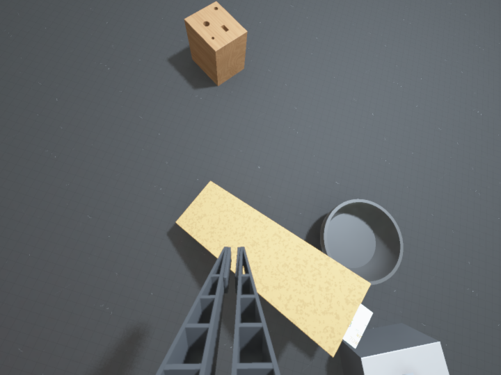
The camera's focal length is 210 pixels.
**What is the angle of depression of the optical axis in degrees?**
75

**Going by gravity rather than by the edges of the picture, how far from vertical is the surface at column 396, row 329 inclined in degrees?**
0

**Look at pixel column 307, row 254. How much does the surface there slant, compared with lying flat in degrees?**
23

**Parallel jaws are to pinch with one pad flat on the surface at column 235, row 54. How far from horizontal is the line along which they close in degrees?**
0

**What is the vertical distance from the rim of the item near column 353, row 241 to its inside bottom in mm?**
36

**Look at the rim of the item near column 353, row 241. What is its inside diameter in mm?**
114

